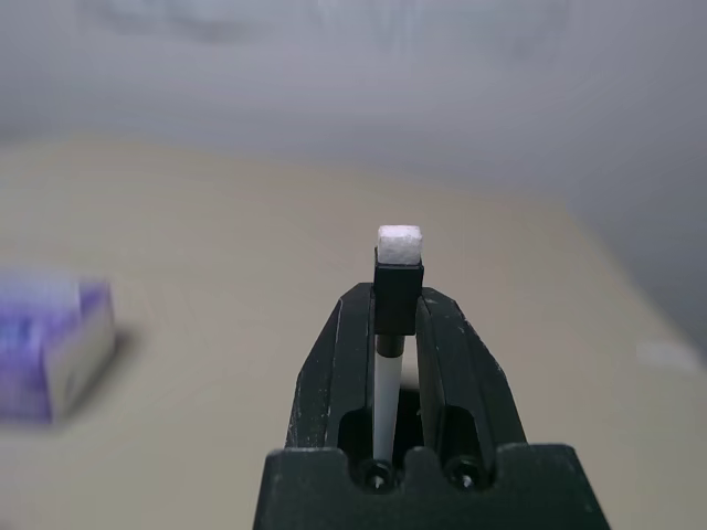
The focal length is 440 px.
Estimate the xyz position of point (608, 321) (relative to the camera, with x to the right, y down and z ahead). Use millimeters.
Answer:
(308, 63, 507)

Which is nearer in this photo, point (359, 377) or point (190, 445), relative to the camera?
point (359, 377)

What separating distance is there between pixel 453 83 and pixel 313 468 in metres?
1.112

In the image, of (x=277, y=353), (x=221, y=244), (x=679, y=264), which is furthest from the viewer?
(x=679, y=264)

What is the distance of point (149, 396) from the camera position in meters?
0.328

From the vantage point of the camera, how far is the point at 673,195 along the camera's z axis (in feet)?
3.499

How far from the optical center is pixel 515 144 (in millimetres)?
1066

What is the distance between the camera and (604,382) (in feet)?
1.327

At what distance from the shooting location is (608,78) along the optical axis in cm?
97.2

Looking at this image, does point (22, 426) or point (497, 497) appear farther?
point (22, 426)

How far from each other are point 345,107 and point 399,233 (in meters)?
1.060

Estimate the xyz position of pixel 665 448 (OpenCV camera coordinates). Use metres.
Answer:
(0.250, 0.141, 0.337)

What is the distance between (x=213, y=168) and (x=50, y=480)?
0.731 meters

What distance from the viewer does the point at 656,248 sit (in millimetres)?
1136

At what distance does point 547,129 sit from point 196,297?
94.3 cm

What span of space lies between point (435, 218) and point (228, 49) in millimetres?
745

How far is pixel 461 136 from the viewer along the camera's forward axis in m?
1.081

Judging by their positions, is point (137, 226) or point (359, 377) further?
point (137, 226)

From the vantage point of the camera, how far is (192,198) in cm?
72.8

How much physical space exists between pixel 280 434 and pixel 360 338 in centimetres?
23.9

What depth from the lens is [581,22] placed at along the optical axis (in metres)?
0.934

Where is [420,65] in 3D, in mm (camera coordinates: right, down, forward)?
(176, -487, 1032)

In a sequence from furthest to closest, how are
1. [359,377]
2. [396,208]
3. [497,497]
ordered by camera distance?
[396,208]
[359,377]
[497,497]
